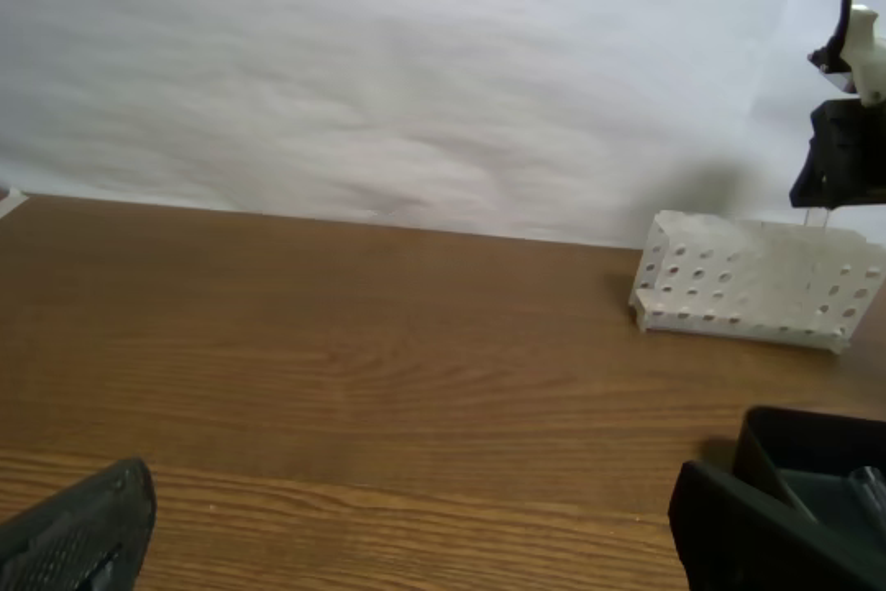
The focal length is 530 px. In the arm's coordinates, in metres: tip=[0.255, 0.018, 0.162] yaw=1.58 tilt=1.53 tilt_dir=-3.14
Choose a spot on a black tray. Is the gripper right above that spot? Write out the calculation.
Black tray: at (814, 447)
Spot straight below the gripper: below the picture
Offset right in the picture ≈ 0.254 m
Offset up in the picture ≈ 0.191 m
Picture right, in the arm's axes = (cos(yaw), sin(yaw)) = (cos(1.58), sin(1.58)) = (-0.009, 1.000)
Picture up, in the arm's axes = (-sin(yaw), cos(yaw)) = (-1.000, -0.009)
Move = offset right * picture right + offset up * picture up = 0.254 * (-0.009, 1.000) + 0.191 * (-1.000, -0.009) = (-0.193, 0.252) m
Goal = tip + move = (0.255, 0.018) + (-0.193, 0.252) = (0.062, 0.270) m
Distance to move = sqrt((-0.193)^2 + 0.252^2) = 0.317 m
Lined up (within 0.02 m)? 0.317 >= 0.02, so no
